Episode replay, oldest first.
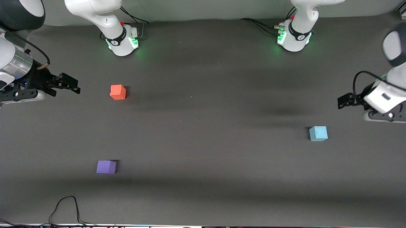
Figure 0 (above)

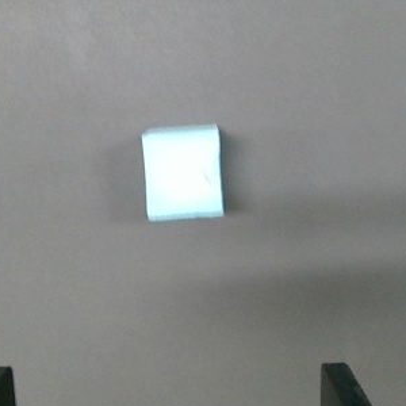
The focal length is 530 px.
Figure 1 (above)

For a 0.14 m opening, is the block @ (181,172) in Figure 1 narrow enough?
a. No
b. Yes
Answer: b.
